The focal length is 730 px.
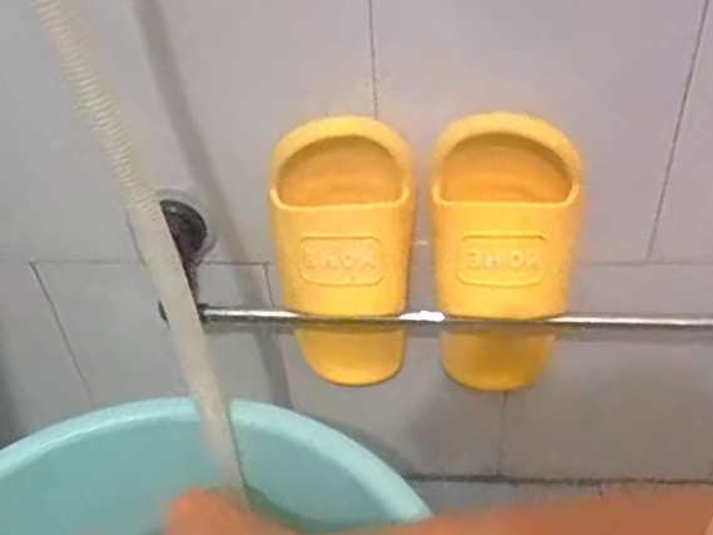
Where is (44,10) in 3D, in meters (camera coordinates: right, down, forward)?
(-0.122, -0.101, 0.284)

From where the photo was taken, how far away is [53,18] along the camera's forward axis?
0.939ft

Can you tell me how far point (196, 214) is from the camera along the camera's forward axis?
22.05 inches

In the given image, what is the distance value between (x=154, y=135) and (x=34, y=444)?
224mm

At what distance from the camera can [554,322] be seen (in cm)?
53.4

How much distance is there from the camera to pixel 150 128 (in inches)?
20.51

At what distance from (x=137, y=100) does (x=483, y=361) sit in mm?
340

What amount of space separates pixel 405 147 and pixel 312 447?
206 mm

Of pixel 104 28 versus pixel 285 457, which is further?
pixel 104 28

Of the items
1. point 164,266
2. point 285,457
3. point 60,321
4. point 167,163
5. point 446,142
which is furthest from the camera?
point 60,321

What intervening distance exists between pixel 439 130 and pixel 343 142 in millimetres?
71

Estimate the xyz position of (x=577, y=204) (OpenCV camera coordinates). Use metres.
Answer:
(0.147, -0.042, 0.489)

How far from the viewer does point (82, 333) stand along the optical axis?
2.174 ft

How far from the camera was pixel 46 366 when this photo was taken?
2.250 feet

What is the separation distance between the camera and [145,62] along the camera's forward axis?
1.608ft

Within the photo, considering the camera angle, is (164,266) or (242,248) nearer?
(164,266)

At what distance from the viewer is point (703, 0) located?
452mm

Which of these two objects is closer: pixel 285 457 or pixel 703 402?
pixel 285 457

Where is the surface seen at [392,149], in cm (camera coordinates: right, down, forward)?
(2.4, -7.7, 47.8)

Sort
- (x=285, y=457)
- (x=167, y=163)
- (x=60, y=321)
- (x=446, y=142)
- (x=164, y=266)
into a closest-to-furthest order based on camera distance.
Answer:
(x=164, y=266), (x=285, y=457), (x=446, y=142), (x=167, y=163), (x=60, y=321)

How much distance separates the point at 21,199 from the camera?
1.903ft

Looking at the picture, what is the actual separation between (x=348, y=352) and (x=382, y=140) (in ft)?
0.693

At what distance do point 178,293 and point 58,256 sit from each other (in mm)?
282
